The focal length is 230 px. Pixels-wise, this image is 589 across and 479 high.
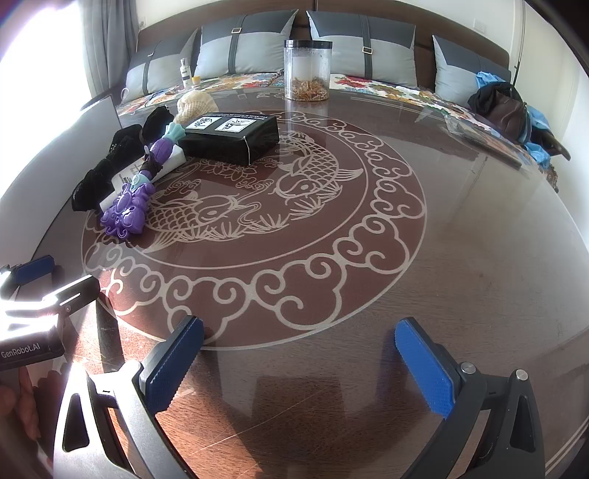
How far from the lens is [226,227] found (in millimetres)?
157

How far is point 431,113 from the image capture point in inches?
14.12

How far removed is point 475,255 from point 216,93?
0.57 meters

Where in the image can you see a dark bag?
(504, 107)

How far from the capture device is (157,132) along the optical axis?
22.8 centimetres

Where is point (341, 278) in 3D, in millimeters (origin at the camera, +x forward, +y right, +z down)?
(133, 25, 15)

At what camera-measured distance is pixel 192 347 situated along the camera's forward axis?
0.10 meters

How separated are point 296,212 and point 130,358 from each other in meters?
0.15

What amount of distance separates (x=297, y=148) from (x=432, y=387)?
9.17 inches

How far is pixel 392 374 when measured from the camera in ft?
0.32

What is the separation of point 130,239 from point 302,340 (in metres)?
0.16

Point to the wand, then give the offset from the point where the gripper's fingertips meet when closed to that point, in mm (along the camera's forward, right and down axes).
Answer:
(129,210), offset (14, -137, -71)

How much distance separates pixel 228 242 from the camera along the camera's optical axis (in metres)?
0.15

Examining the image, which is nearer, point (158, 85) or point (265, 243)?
point (265, 243)

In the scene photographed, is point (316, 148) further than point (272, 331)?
Yes

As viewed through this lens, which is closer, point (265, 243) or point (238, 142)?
point (265, 243)

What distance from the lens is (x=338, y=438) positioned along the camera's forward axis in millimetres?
80

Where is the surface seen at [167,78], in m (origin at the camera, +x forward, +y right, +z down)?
(0.882, -0.787, -1.048)

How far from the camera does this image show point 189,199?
176 millimetres
